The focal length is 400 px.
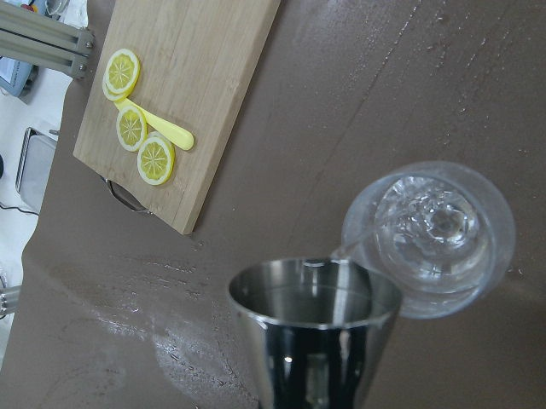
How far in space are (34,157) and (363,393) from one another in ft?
2.694

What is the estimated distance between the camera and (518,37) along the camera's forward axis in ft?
1.010

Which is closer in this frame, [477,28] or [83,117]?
[477,28]

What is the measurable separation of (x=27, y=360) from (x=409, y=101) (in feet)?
2.455

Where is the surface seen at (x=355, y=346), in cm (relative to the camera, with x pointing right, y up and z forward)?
(3.1, -5.3, 15.1)

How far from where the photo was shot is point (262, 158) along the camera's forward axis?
432mm

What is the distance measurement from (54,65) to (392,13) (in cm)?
44.3

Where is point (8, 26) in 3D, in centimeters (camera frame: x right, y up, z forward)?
(-31.8, 21.6, 47.2)

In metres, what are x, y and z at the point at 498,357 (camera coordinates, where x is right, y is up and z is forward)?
(0.184, -0.123, 0.323)

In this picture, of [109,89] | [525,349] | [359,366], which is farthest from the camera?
[109,89]

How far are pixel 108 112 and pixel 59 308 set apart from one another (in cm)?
33.4

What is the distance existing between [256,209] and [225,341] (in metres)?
0.163

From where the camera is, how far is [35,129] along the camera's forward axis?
813 millimetres

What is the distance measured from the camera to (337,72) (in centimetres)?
38.4

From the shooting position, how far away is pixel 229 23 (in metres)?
0.429

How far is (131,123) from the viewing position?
0.496m

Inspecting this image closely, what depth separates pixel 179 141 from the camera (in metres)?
0.460

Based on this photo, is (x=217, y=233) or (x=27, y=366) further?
(x=27, y=366)

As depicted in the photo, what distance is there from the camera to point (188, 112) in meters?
0.461

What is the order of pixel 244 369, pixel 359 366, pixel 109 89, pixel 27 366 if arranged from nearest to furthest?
pixel 359 366 < pixel 244 369 < pixel 109 89 < pixel 27 366

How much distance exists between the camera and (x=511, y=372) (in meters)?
0.319

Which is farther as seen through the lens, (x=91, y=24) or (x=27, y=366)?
(x=27, y=366)

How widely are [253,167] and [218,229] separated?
0.087 metres
